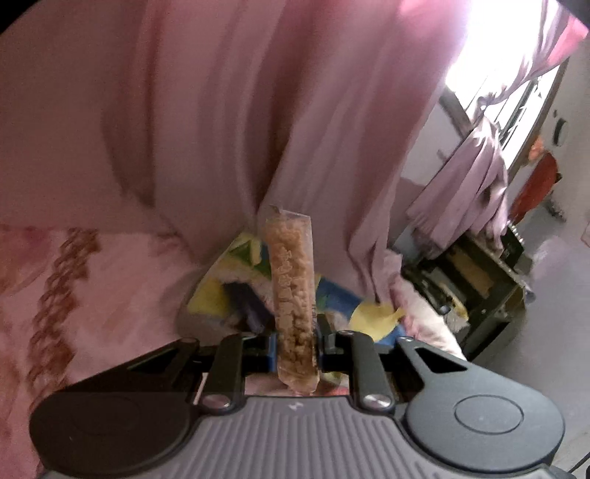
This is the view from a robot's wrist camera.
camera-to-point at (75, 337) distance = 0.17 m
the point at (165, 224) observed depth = 0.39 m
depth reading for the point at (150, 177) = 0.37 m
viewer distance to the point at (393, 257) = 0.65 m
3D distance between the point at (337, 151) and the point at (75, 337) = 0.54 m
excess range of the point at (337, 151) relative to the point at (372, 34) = 0.19 m
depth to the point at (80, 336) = 0.18 m
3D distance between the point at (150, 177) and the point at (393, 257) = 0.56 m
